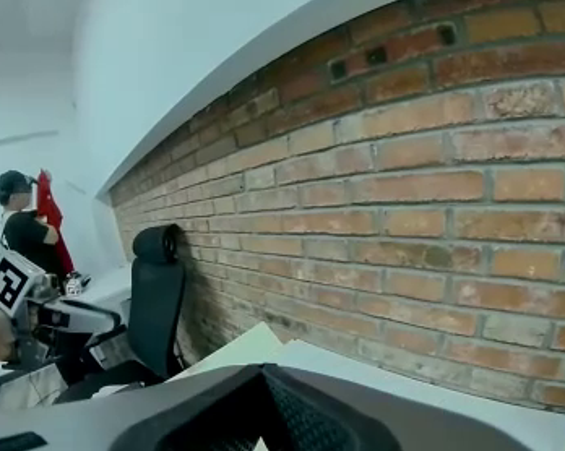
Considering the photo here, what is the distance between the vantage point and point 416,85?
1.145 feet

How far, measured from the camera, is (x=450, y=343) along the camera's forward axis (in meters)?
0.38

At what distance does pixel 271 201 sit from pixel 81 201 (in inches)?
86.14

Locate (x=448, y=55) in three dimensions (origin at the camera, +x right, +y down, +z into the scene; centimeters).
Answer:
(25.4, -26.1, 30.3)

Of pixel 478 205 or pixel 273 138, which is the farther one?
pixel 273 138

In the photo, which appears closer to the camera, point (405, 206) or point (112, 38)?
point (405, 206)

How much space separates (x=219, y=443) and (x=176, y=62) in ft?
2.30

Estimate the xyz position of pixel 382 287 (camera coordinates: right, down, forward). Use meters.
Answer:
(0.200, 0.122, 0.465)

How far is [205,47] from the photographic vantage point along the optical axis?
439 millimetres

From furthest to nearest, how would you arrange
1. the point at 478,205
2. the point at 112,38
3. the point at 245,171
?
1. the point at 112,38
2. the point at 245,171
3. the point at 478,205

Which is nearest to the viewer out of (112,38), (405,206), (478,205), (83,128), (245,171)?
(478,205)

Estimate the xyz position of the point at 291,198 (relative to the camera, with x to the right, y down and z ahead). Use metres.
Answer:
(0.021, -0.063, 0.577)

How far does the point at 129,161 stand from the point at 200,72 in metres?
0.79

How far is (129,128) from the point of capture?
2.725 feet

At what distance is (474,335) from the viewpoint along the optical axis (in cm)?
35.2

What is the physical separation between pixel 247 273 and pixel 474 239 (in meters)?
0.61

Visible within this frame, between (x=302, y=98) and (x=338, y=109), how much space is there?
0.09 metres

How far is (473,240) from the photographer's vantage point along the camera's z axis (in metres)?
0.34

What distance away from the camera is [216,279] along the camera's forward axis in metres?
0.91

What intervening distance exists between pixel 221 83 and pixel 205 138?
268 mm

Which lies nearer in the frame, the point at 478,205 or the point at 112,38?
the point at 478,205

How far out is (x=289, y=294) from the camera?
2.129 ft

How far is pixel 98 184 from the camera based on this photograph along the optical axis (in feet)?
5.04
